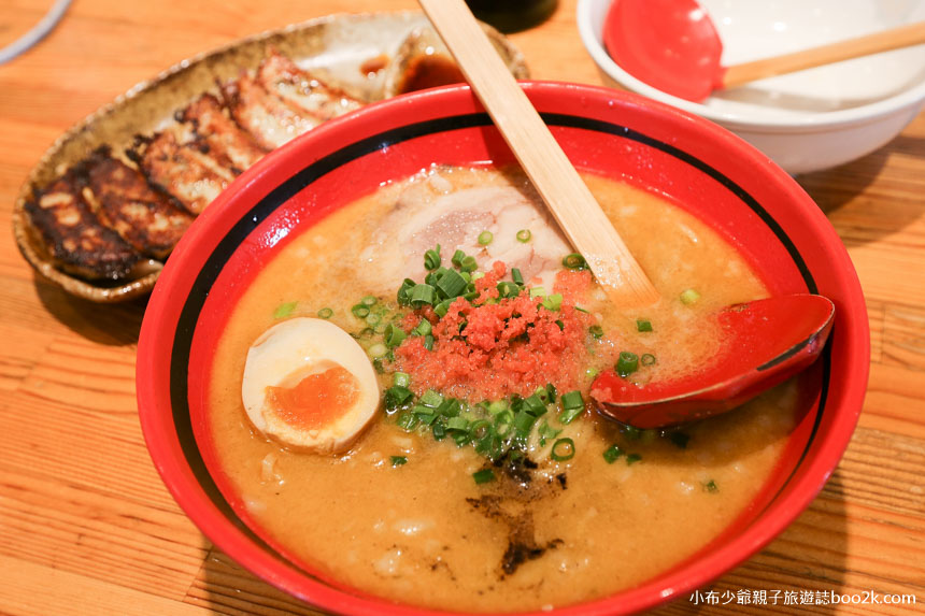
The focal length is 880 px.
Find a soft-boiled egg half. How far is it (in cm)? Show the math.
Pixel: (309, 385)
Edges: (256, 340), (361, 430)
Size in pixels = sqrt((361 - 256)**2 + (430 - 340)**2) = 138 px
Physical size ~ 4.0 cm
Distance = focal length * physical size / size in pixels = 880 * 4.0 / 138 = 25.5 cm
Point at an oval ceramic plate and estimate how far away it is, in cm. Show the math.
Pixel: (202, 76)
Edges: (13, 218), (491, 29)
Size in pixels = sqrt((491 - 13)**2 + (218 - 29)**2) = 514 px
Physical size ~ 23.6 cm
Distance = focal length * physical size / size in pixels = 880 * 23.6 / 514 = 40.4 cm
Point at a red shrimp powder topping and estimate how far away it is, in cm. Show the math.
Pixel: (500, 342)
Edges: (397, 363), (588, 323)
Size in pixels = sqrt((588 - 397)**2 + (363 - 323)**2) = 195 px
Physical size ~ 5.7 cm
Distance = focal length * physical size / size in pixels = 880 * 5.7 / 195 = 25.7 cm
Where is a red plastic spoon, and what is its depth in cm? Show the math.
Pixel: (728, 372)
Edges: (614, 417), (834, 312)
Size in pixels = sqrt((834 - 614)**2 + (417 - 312)**2) = 244 px
Physical size ~ 6.4 cm
Distance = focal length * physical size / size in pixels = 880 * 6.4 / 244 = 23.1 cm
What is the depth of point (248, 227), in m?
0.283
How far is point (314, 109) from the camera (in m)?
0.396
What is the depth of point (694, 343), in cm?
26.3
